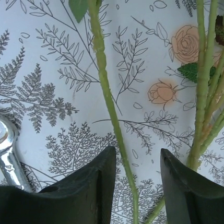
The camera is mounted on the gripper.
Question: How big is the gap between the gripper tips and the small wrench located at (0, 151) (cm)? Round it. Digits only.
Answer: 10

